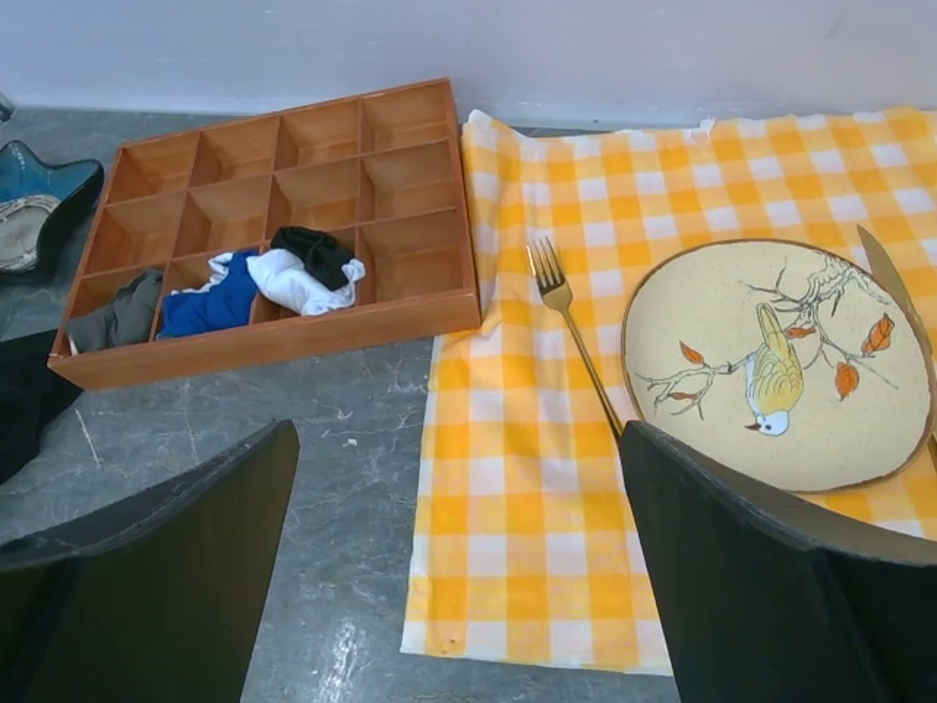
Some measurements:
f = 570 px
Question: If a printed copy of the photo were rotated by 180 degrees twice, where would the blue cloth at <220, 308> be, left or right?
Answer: left

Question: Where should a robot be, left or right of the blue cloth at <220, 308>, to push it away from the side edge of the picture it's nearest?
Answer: left

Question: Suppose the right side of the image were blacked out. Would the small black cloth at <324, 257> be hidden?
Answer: no

